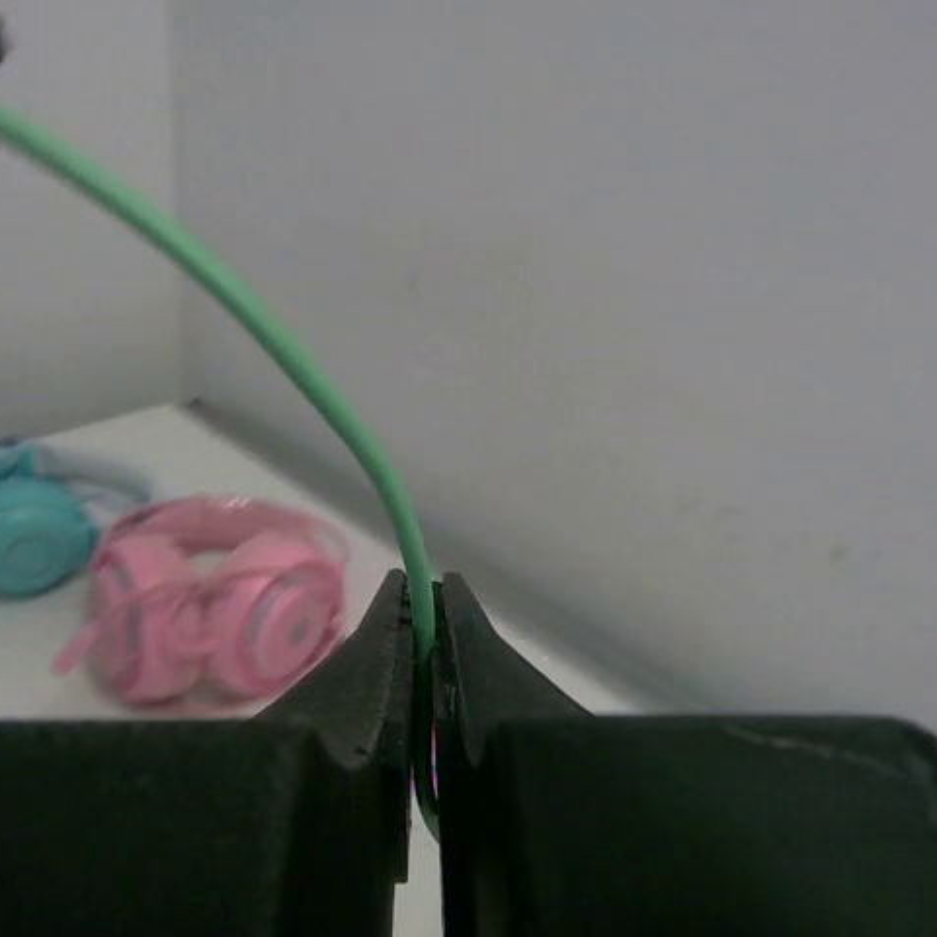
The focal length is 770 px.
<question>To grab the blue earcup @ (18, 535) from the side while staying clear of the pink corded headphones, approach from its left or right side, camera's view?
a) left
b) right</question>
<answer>a</answer>
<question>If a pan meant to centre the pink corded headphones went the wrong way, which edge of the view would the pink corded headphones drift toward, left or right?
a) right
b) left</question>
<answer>b</answer>
